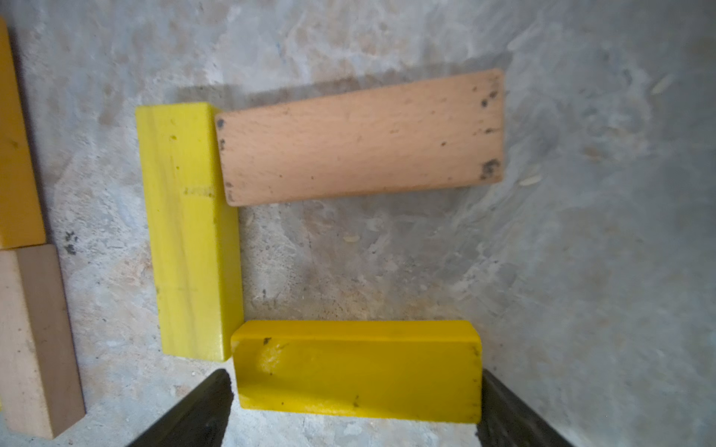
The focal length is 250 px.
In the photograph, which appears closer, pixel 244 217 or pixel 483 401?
pixel 483 401

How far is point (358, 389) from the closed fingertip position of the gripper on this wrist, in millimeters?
8

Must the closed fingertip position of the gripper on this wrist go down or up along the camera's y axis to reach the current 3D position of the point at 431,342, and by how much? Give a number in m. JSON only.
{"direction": "up", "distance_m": 0.019}

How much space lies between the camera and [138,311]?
12.3 cm

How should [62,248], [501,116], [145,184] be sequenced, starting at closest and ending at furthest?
[501,116] → [145,184] → [62,248]

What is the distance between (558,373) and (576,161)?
71 millimetres

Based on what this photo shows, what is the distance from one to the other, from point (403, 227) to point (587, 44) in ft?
0.249

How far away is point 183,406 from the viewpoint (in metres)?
0.075

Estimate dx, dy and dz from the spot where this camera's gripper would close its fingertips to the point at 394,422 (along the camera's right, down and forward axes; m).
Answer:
(0.020, 0.023, 0.012)

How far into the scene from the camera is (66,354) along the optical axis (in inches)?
5.10

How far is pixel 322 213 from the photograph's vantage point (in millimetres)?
99

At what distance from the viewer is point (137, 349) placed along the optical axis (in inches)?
4.99

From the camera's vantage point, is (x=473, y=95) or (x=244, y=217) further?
(x=244, y=217)

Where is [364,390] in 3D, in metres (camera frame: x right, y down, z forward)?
(0.006, 0.050, 0.087)

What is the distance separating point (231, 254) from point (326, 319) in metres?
0.046

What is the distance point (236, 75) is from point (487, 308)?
0.416 feet

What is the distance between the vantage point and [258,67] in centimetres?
9.5

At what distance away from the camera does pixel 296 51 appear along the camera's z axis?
3.63 inches

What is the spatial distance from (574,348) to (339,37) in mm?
134

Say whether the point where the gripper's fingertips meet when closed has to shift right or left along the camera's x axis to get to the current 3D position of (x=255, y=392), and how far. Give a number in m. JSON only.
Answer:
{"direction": "left", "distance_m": 0.035}

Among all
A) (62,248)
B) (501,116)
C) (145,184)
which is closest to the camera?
(501,116)

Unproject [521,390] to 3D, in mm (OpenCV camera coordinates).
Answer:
(67, 55, 96)

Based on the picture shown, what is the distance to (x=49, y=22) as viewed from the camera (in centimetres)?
10.8

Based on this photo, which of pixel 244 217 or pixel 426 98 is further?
pixel 244 217

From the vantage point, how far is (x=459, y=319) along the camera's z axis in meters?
0.096

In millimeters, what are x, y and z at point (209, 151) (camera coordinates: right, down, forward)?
(-49, -28, 88)
